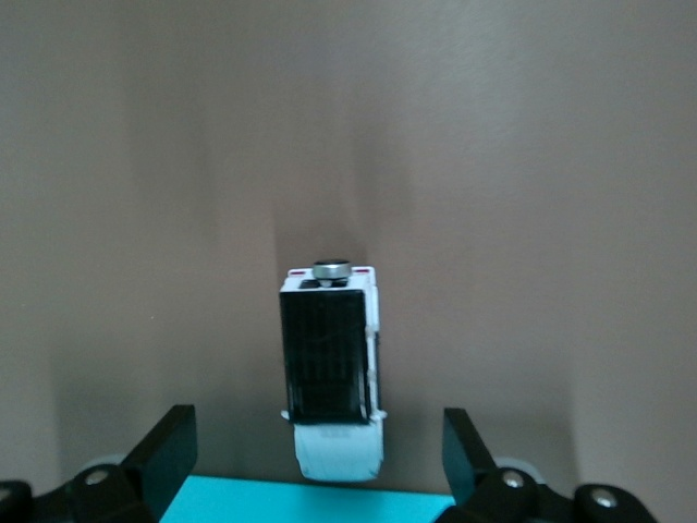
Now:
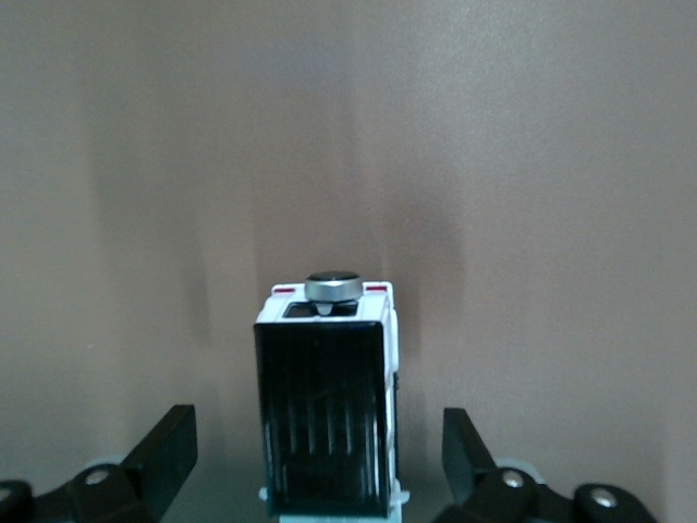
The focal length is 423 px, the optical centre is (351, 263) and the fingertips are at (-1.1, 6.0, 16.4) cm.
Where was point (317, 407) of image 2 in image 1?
[322, 347]
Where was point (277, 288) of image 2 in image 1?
[292, 271]
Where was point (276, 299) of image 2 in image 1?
[292, 278]
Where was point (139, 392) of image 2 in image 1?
[178, 359]
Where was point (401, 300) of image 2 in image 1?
[380, 280]
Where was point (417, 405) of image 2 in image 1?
[394, 357]
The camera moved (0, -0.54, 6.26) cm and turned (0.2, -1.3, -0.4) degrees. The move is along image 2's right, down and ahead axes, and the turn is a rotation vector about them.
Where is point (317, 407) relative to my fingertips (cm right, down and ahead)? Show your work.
Same point in image 1: (322, 347)
Lens distortion: small
Corrected for the turn = (322, 347) rotated by (-0.2, 1.3, 0.4) degrees = (331, 348)
Parallax in y = 348 − 407 = -59 px
Pixels from centre = 348 − 263 = 85 px
Depth = (focal length × move down − pixels from centre × move ahead) ÷ parallax = (423 × (-0.54) − 85 × 6.26) ÷ (-59) = (-228.42 − 532.1) ÷ (-59) = -760.52 ÷ (-59) = 12.9 cm
Right of the camera = (x − centre x) × depth ÷ focal length = (317 − 351) × 12.9 ÷ 423 = -1.0 cm
Down from the camera = (y − centre y) × depth ÷ focal length = (407 − 263) × 12.9 ÷ 423 = 4.4 cm
Offset = (right, down, depth) − fingertips = (-1.0, 4.4, 12.9) − (-1.1, 6.0, 16.4) = (0.1, -1.6, -3.5) cm
Between the fingers? no
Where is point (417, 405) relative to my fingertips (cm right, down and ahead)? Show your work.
Same point in image 1: (394, 357)
Lens distortion: small
Corrected for the turn = (394, 357) rotated by (-0.2, 1.3, 0.4) degrees = (403, 359)
Parallax in y = 359 − 405 = -46 px
Pixels from centre = 359 − 263 = 96 px
Depth = (focal length × move down − pixels from centre × move ahead) ÷ parallax = (423 × (-0.54) − 96 × 6.26) ÷ (-46) = (-228.42 − 600.96) ÷ (-46) = -829.38 ÷ (-46) = 18.0 cm
Right of the camera = (x − centre x) × depth ÷ focal length = (417 − 351) × 18.0 ÷ 423 = 2.8 cm
Down from the camera = (y − centre y) × depth ÷ focal length = (405 − 263) × 18.0 ÷ 423 = 6.0 cm
Offset = (right, down, depth) − fingertips = (2.8, 6.0, 18.0) − (-1.1, 6.0, 16.4) = (3.9, 0.0, 1.6) cm
Between the fingers? no
